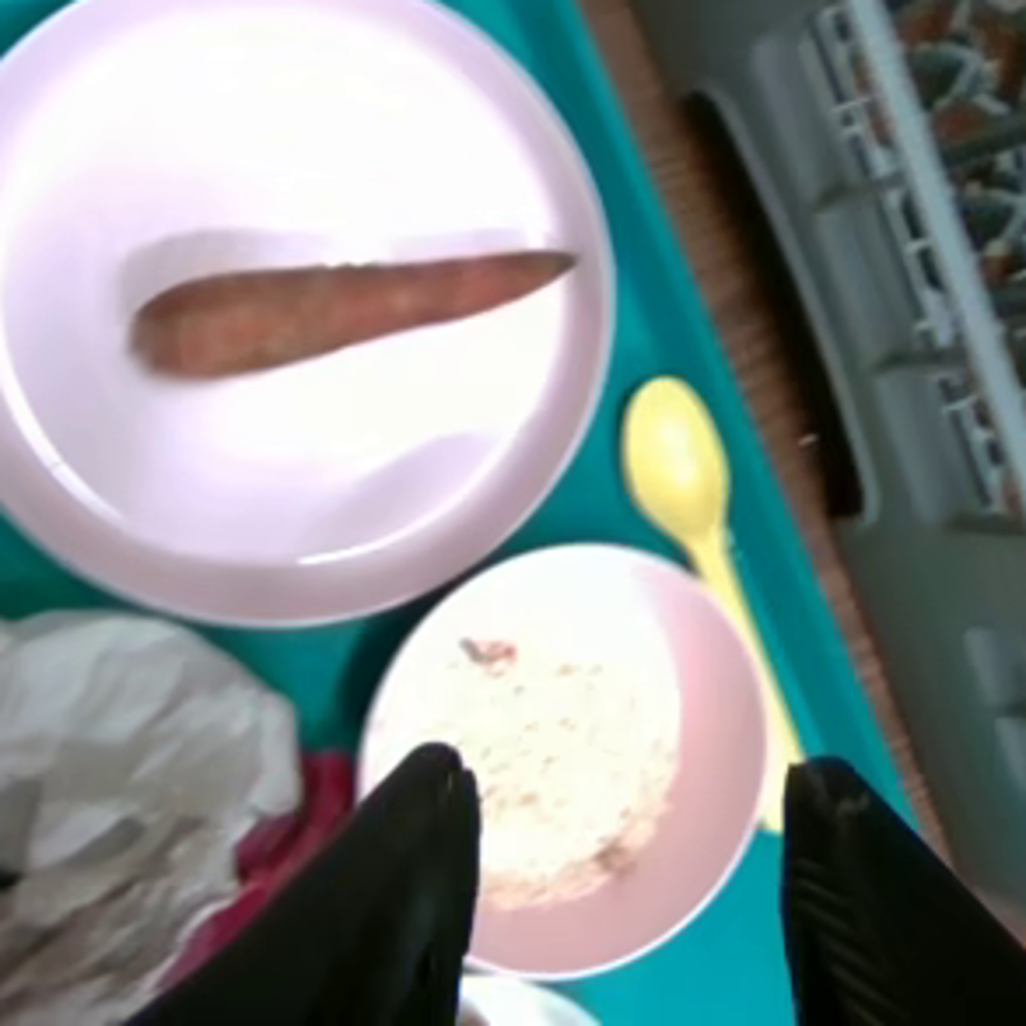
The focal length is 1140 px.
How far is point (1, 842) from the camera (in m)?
0.28
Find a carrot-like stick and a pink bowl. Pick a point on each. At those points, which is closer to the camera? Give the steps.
Carrot-like stick: pixel (236, 323), depth: about 29.9 cm
Pink bowl: pixel (625, 590), depth: about 34.3 cm
Comparison: 29.9 < 34.3
Answer: carrot-like stick
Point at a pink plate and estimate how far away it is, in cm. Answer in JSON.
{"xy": [253, 113], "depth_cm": 32.7}
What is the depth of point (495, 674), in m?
0.34
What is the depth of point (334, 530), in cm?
33.2
